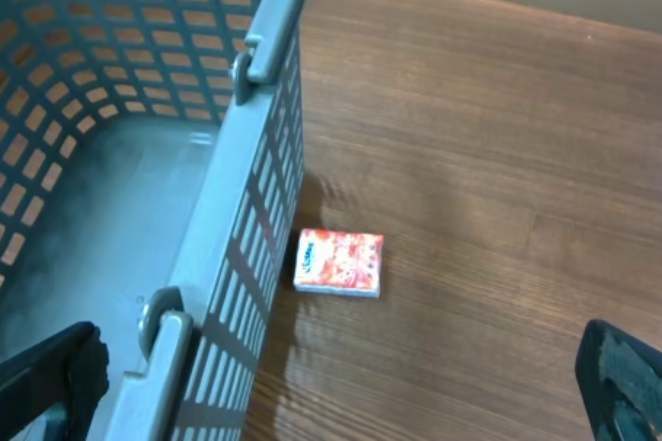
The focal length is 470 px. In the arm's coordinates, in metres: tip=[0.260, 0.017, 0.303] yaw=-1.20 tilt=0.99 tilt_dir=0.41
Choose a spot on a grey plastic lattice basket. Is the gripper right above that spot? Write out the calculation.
Grey plastic lattice basket: at (88, 185)
Spot straight below the gripper: (360, 427)
Gap right in the picture ≈ -0.259 m
Gap up in the picture ≈ 0.203 m
Picture right, in the arm's axes = (cos(yaw), sin(yaw)) = (cos(-1.20), sin(-1.20)) = (0.362, -0.932)
Picture up, in the arm's axes = (-sin(yaw), cos(yaw)) = (0.932, 0.362)
Move = gap right · picture right + gap up · picture up = -0.259 · (0.362, -0.932) + 0.203 · (0.932, 0.362) = (0.095, 0.315) m
New position = tip + move = (0.260, 0.017) + (0.095, 0.315) = (0.355, 0.332) m
Length of the move = √(0.095² + 0.315²) = 0.329 m
Lined up (within 0.02 m)? 0.329 ≥ 0.02, so no
